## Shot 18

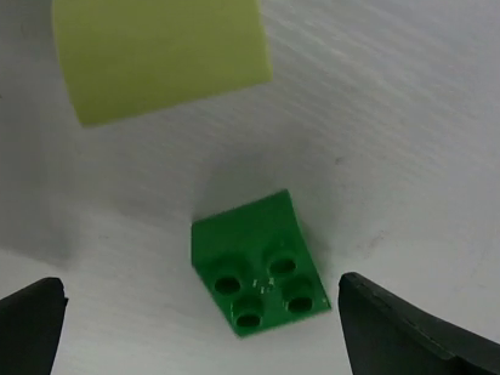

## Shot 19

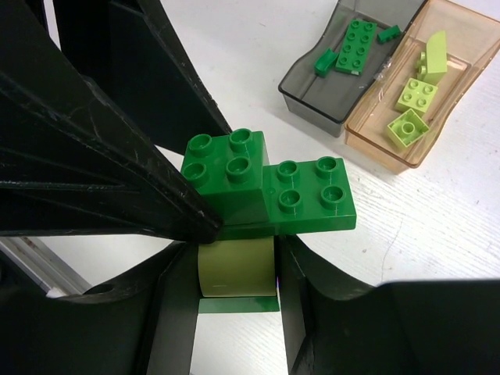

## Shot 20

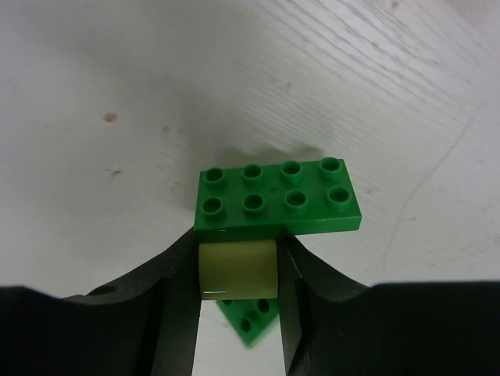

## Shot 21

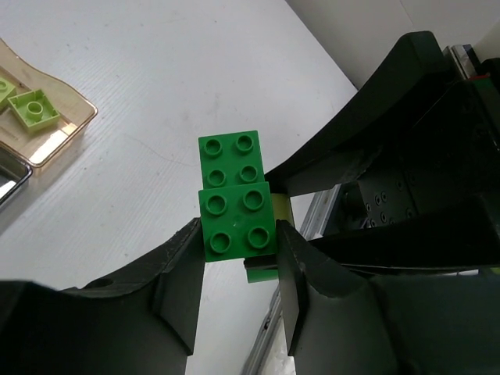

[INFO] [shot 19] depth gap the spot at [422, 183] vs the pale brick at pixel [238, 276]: 21.7cm
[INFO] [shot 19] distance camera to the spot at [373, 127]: 36.1cm
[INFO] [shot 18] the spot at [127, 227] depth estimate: 14.6cm
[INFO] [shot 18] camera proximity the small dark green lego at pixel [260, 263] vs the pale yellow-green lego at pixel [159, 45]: the pale yellow-green lego
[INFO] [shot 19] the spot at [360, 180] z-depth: 35.8cm
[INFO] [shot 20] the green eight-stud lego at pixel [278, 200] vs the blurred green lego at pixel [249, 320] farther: the blurred green lego
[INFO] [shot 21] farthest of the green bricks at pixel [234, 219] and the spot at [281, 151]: the spot at [281, 151]
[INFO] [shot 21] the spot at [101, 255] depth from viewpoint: 33.3cm
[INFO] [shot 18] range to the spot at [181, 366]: 18.6cm
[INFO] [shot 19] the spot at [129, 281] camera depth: 8.1cm
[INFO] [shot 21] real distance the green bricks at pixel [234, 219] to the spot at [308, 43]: 57.9cm
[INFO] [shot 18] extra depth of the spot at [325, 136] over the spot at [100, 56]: 6.1cm
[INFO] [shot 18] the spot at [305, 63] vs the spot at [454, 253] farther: the spot at [454, 253]
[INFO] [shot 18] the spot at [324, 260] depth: 16.0cm
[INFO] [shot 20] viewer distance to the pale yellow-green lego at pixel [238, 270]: 11.9cm
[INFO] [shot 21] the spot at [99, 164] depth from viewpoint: 34.8cm
